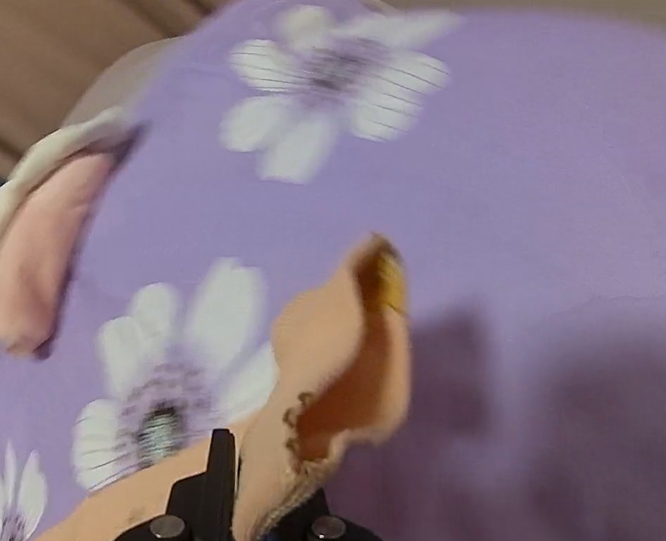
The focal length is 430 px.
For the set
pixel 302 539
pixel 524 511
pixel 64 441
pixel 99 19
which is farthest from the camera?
pixel 99 19

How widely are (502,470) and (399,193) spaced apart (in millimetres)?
160

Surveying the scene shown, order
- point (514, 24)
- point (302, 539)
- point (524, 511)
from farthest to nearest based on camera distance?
point (514, 24) → point (524, 511) → point (302, 539)

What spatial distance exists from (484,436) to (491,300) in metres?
0.06

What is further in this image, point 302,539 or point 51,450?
point 51,450

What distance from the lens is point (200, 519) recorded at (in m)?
0.07

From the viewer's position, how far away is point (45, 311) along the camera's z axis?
359mm

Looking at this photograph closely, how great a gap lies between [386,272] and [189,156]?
0.36 m

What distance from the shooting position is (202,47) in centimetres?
47.0

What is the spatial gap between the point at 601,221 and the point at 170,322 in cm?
29.5

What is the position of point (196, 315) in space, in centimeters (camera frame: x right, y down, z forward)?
(-9.9, 3.2, 30.2)

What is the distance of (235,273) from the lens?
303mm

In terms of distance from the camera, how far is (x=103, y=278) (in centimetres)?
37.2

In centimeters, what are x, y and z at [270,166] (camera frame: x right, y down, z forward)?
(-5.0, -8.8, 35.4)

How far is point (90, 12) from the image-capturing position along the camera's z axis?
90.0 cm

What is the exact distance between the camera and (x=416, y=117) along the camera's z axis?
27.5 cm

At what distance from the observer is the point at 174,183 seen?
0.39 m

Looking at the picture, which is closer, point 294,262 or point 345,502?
point 345,502

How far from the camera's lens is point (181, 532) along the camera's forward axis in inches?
2.58

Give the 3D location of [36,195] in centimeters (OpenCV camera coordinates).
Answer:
(-31.2, -9.3, 38.1)

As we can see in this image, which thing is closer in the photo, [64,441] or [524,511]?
[524,511]

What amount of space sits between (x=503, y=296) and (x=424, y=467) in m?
0.08

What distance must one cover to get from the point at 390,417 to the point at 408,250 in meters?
0.15
